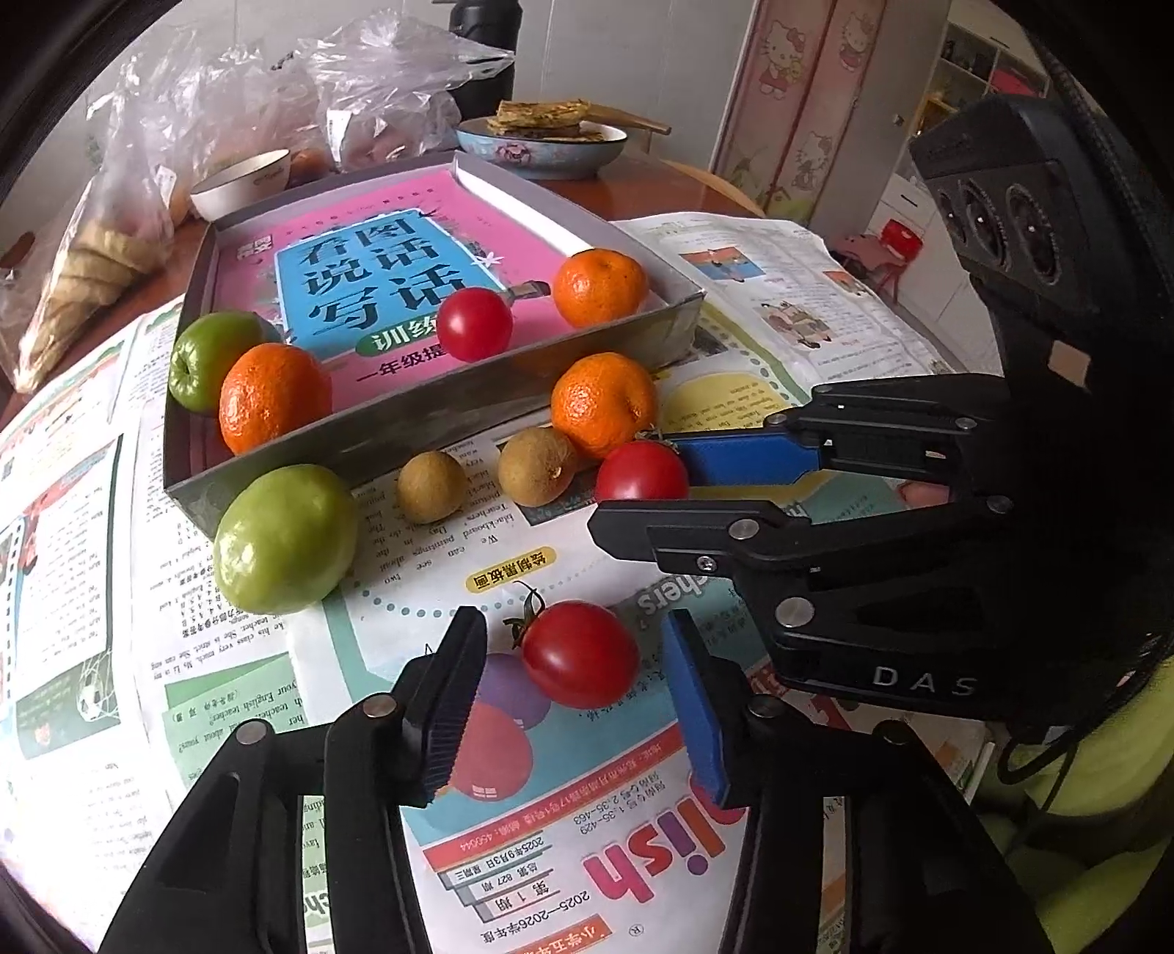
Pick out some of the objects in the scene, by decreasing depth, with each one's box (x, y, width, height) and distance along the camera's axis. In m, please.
red plastic chair: [831, 219, 92, 83]; 1.969 m
blue ceramic bowl: [456, 118, 171, 62]; 0.333 m
newspaper: [619, 213, 333, 180]; 0.298 m
pink cardboard box: [164, 153, 538, 383]; 0.218 m
green tomato: [168, 311, 112, 104]; 0.115 m
green tomato: [213, 465, 146, 149]; 0.101 m

